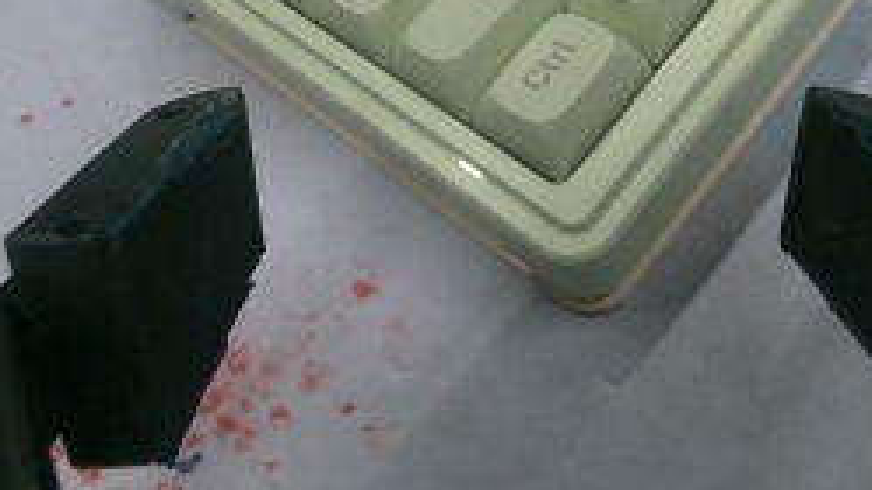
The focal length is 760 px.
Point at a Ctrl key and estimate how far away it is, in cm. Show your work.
Location: (562, 89)
Edges: (513, 153), (609, 32)
Span in pixels = √((609 - 513)² + (153 - 32)²) = 154 px
Physical span ≈ 2.2 cm
Distance = focal length × physical span / span in pixels = 760 × 2.2 / 154 = 10.9 cm
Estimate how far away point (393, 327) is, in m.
0.132
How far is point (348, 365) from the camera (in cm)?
13.1
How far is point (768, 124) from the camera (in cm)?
12.6
